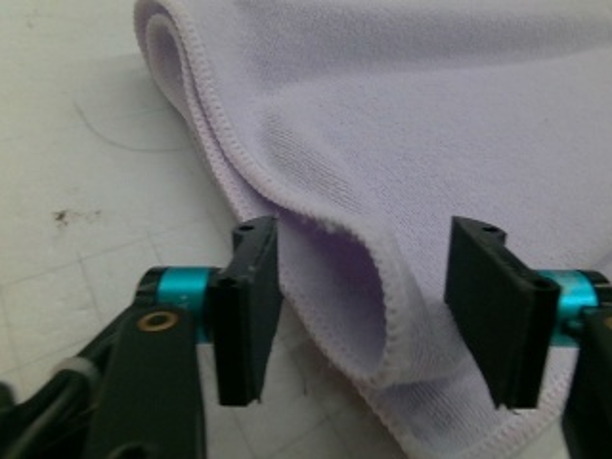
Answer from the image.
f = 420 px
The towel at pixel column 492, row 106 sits 7 inches from the camera.
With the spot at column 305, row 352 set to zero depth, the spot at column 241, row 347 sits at -2 inches.
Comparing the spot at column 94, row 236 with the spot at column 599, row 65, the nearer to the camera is the spot at column 94, row 236.
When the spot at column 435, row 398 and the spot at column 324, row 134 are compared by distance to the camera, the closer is the spot at column 435, row 398.
